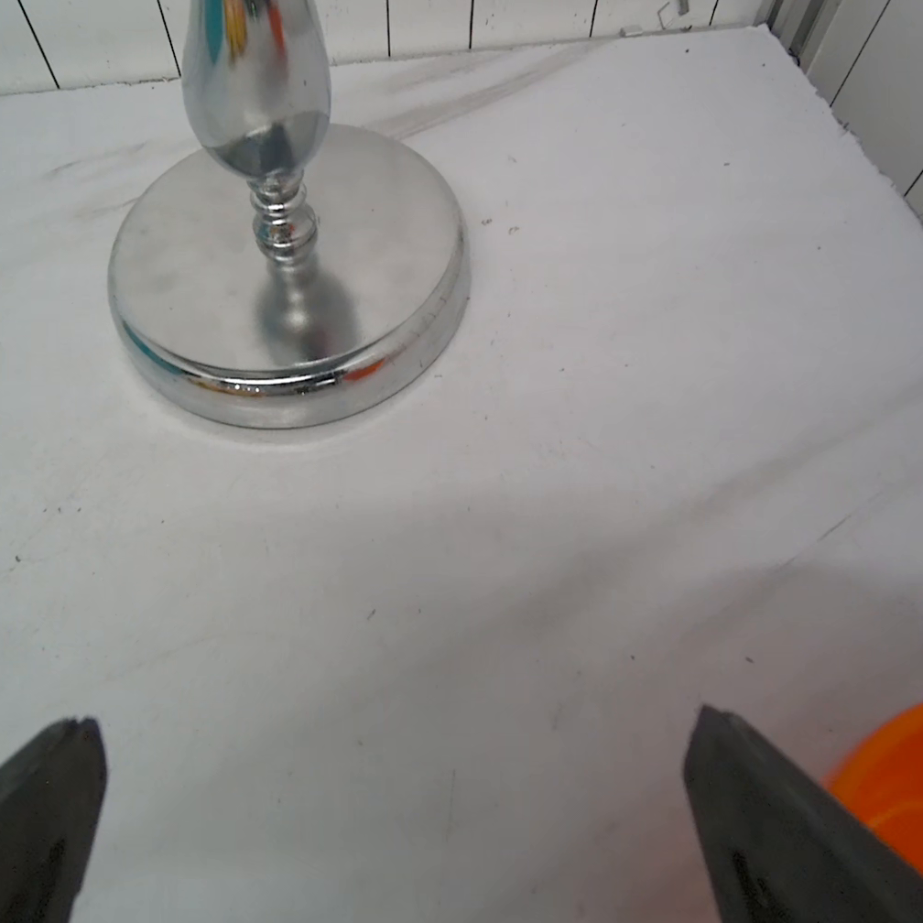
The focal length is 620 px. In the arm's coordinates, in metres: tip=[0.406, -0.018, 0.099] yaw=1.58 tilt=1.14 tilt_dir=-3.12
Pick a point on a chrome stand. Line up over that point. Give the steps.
Chrome stand: pixel (286, 282)
Spot straight below the gripper: (399, 823)
Gap right in the image: about -0.042 m
Gap up in the image: about 0.157 m
Image right, in the arm's axes = (cos(yaw), sin(yaw)) = (cos(1.58), sin(1.58)) = (-0.009, 1.000)
Image up, in the arm's axes = (-sin(yaw), cos(yaw)) = (-1.000, -0.009)
Move = gap right * image right + gap up * image up = -0.042 * (-0.009, 1.000) + 0.157 * (-1.000, -0.009) = (-0.157, -0.043) m
Target = tip + move = (0.406, -0.018) + (-0.157, -0.043) = (0.249, -0.061) m
Distance to move = sqrt((-0.157)^2 + (-0.043)^2) = 0.163 m
Lined up before moving (within 0.02 m)? 0.163 >= 0.02, so no
